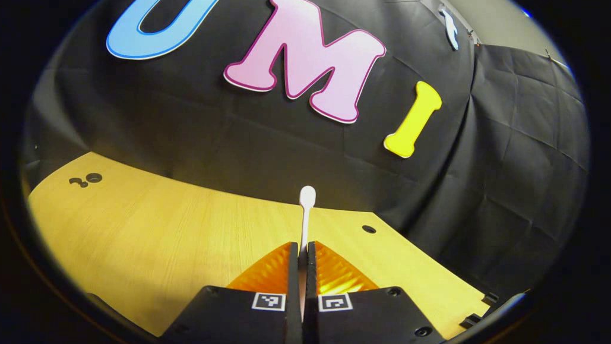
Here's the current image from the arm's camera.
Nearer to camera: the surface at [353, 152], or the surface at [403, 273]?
the surface at [403, 273]
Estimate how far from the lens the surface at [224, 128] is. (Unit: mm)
399 millimeters
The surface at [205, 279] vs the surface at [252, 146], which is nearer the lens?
the surface at [205, 279]
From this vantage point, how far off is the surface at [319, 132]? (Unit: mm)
479 millimeters
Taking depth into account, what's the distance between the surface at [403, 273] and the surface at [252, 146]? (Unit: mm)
525 millimeters
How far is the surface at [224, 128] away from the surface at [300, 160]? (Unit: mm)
219 millimeters
